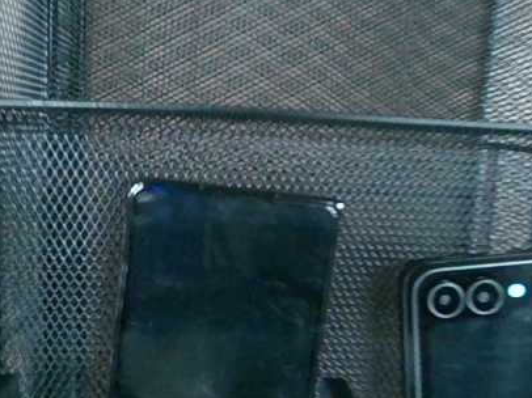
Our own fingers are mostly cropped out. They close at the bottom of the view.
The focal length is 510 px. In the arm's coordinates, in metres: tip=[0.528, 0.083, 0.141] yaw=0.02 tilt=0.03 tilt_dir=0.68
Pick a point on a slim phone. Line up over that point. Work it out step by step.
Slim phone: at (226, 346)
Spot straight below the gripper: (175, 372)
Error right in the image: about 0.017 m
Error up in the image: about 0.010 m
Image right, in the arm's axes = (cos(yaw), sin(yaw)) = (cos(0.02), sin(0.02)) = (1.000, 0.020)
Image up, in the arm's axes = (-sin(yaw), cos(yaw)) = (-0.020, 1.000)
Move = error right * image right + error up * image up = 0.017 * (1.000, 0.020) + 0.010 * (-0.020, 1.000) = (0.017, 0.010) m
Target = tip + move = (0.528, 0.083) + (0.017, 0.010) = (0.545, 0.093) m
Length of the move = sqrt(0.017^2 + 0.010^2) = 0.01972 m
Lined up before the move (within 0.02 m)? 0.01972 < 0.02, so yes
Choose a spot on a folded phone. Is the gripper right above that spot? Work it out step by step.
Folded phone: at (518, 346)
Spot straight below the gripper: (175, 372)
Error right in the image: about 0.117 m
Error up in the image: about 0.009 m
Image right, in the arm's axes = (cos(yaw), sin(yaw)) = (cos(0.02), sin(0.02)) = (1.000, 0.020)
Image up, in the arm's axes = (-sin(yaw), cos(yaw)) = (-0.020, 1.000)
Move = error right * image right + error up * image up = 0.117 * (1.000, 0.020) + 0.009 * (-0.020, 1.000) = (0.117, 0.011) m
Target = tip + move = (0.528, 0.083) + (0.117, 0.011) = (0.645, 0.094) m
Length of the move = sqrt(0.117^2 + 0.011^2) = 0.118 m
Lined up (within 0.02 m)? 0.118 >= 0.02, so no
